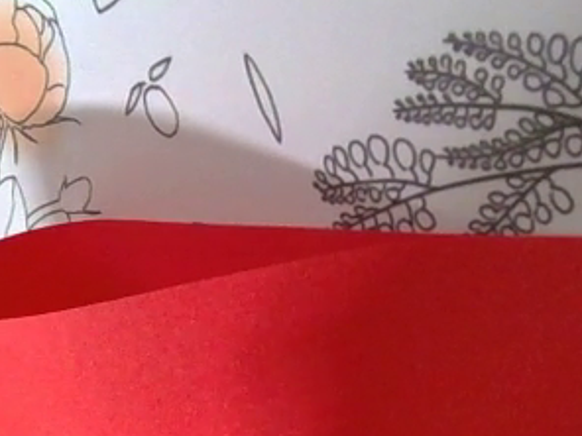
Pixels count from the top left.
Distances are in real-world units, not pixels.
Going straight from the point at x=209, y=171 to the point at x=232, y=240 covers 0.8 cm.
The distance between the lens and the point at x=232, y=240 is 8.2 cm.
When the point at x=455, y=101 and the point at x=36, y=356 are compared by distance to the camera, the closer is the point at x=455, y=101.
